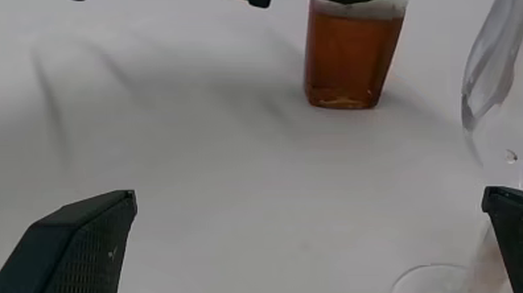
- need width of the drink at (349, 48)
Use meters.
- 0.059 meters.
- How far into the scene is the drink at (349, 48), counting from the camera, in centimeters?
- 34.6 centimeters.
